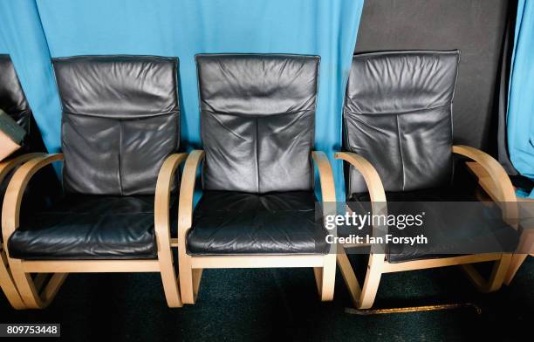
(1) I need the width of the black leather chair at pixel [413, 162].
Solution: Maybe 1.9ft.
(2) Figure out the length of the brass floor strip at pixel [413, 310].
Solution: Around 1.5ft, longest side.
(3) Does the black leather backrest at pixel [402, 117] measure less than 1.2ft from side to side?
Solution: nope
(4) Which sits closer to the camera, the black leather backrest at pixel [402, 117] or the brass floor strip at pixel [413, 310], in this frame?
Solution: The brass floor strip, it seems.
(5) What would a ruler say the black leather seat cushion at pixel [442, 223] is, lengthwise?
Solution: Looks like 1.9ft.
